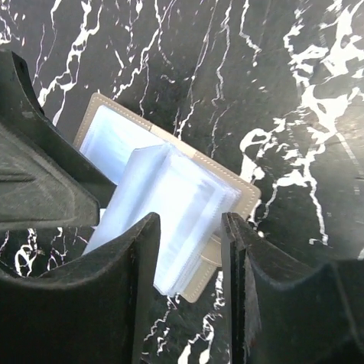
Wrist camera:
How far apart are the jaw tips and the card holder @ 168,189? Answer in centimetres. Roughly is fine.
8
